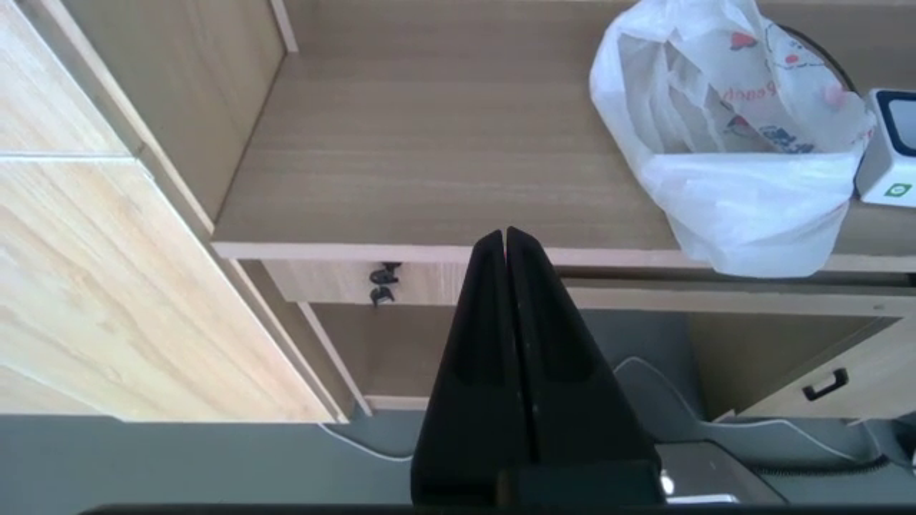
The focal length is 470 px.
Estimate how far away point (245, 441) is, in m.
1.048
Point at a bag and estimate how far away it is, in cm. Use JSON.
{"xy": [730, 129], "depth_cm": 55.5}
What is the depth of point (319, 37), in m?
0.673
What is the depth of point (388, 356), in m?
1.033
